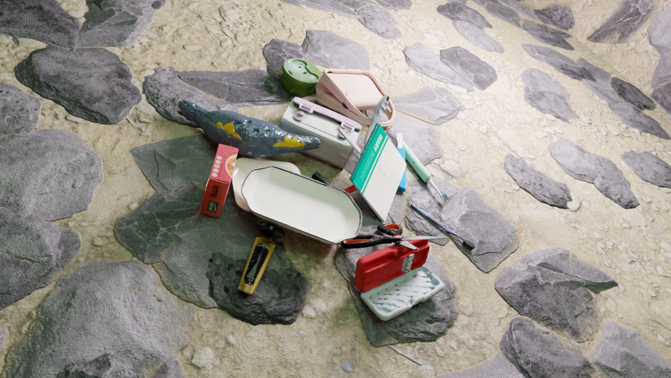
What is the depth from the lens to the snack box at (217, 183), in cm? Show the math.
Edge pixels: (229, 146), (208, 216)
Physical size across the view ≈ 15.1 cm
Size in pixels = √((229 - 208)² + (216 - 146)²) = 73 px
Focal length ≈ 480 px
Depth = focal length · physical size / size in pixels = 480 · 15.1 / 73 = 99.3 cm
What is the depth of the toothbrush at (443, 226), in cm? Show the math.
Edge pixels: (409, 204), (474, 247)
Physical size across the view ≈ 19.7 cm
Size in pixels = √((474 - 409)² + (247 - 204)²) = 78 px
Depth = focal length · physical size / size in pixels = 480 · 19.7 / 78 = 121.2 cm
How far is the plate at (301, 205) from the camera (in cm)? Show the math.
Edge pixels: (243, 182), (361, 226)
Physical size across the view ≈ 26.8 cm
Size in pixels = √((361 - 243)² + (226 - 182)²) = 126 px
Depth = focal length · physical size / size in pixels = 480 · 26.8 / 126 = 102.1 cm
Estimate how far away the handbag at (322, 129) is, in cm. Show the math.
Edge pixels: (280, 119), (353, 150)
Physical size across the view ≈ 20.5 cm
Size in pixels = √((353 - 280)² + (150 - 119)²) = 79 px
Depth = focal length · physical size / size in pixels = 480 · 20.5 / 79 = 124.6 cm
